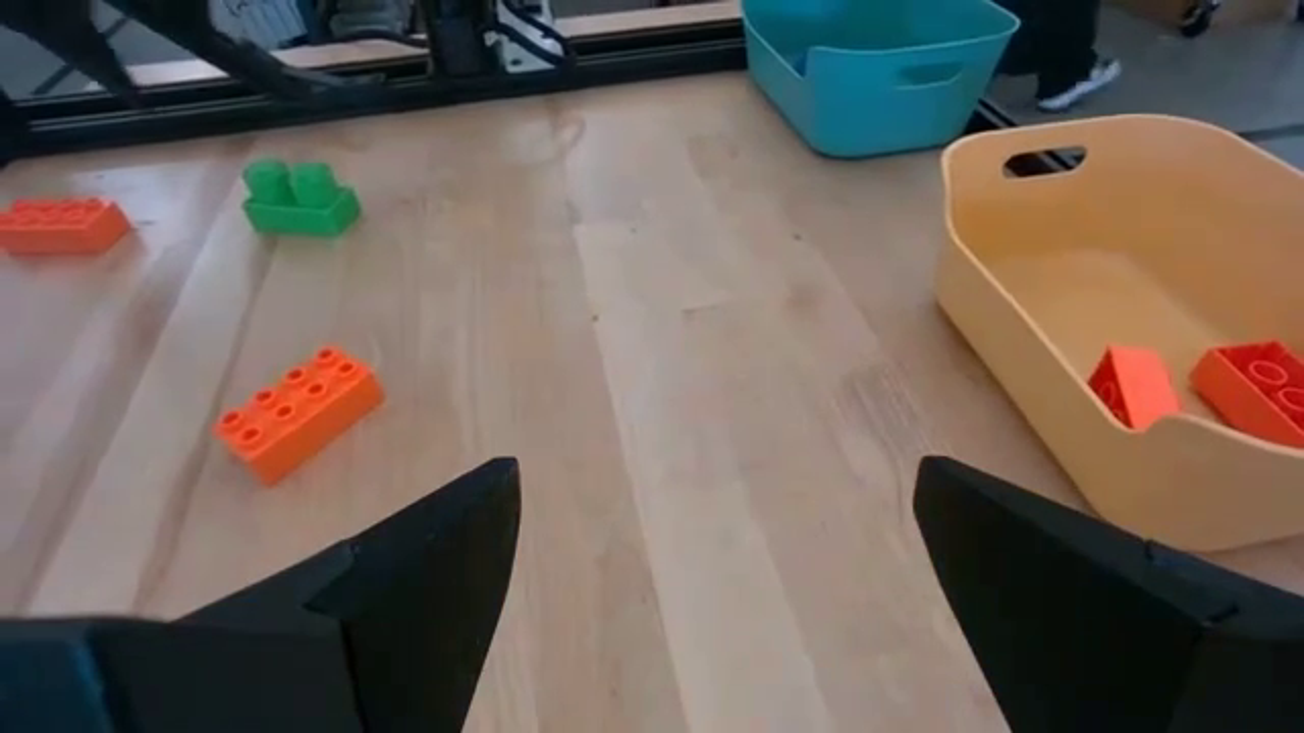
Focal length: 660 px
The camera is separated from the green block seen at (296, 204) by 16.0 inches.
The estimated length of the green block seen at (296, 204) is 2.4 inches.
A gripper closing on the green block seen at (296, 204) needs an opening of about 1.7 inches.
